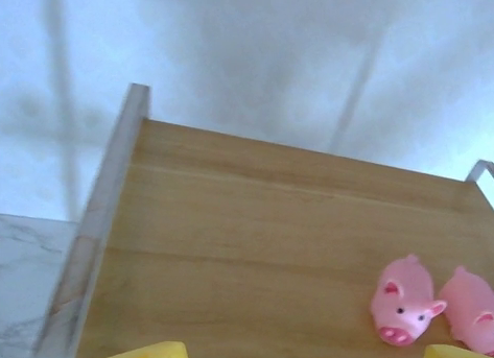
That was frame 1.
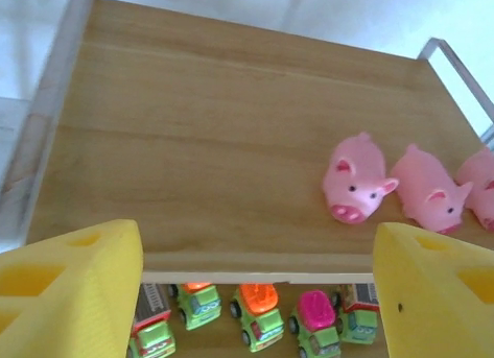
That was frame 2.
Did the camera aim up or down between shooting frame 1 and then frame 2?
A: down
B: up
A
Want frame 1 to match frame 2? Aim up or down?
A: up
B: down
B
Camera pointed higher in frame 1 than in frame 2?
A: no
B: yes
B
